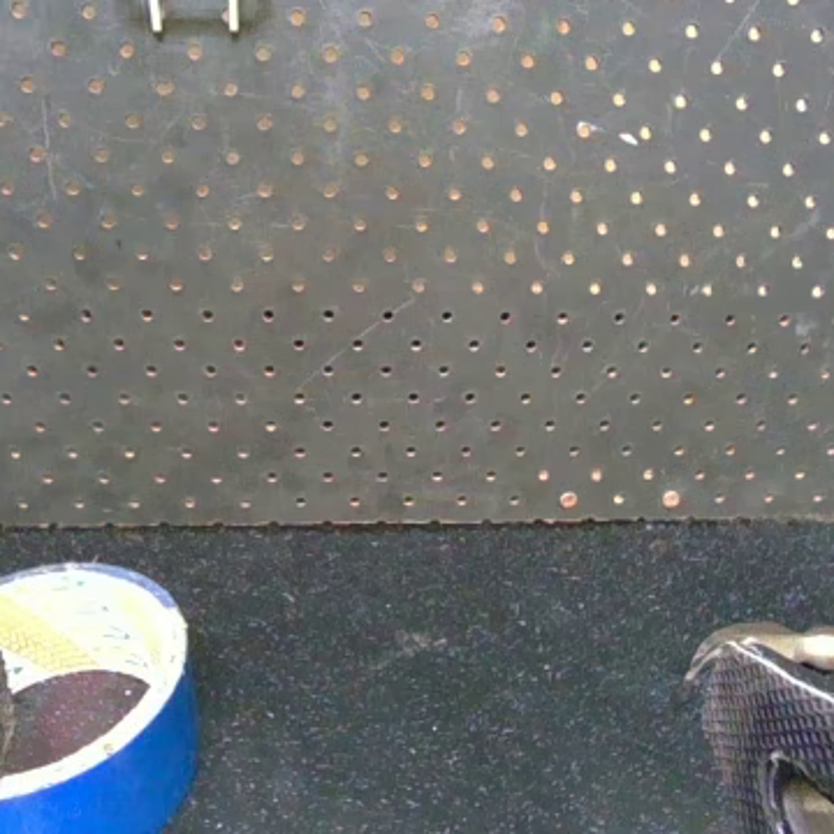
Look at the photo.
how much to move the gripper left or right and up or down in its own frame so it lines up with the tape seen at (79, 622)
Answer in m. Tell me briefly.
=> Move the gripper 0.104 meters left and 0.117 meters down.
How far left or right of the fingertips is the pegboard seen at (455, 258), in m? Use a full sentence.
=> The off-center distance of the pegboard seen at (455, 258) from the gripper centerline is 0.034 meters right.
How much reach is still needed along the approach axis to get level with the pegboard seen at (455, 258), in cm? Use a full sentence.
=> The gripper's remaining advance to be level with the pegboard seen at (455, 258) is 24.1 centimeters.
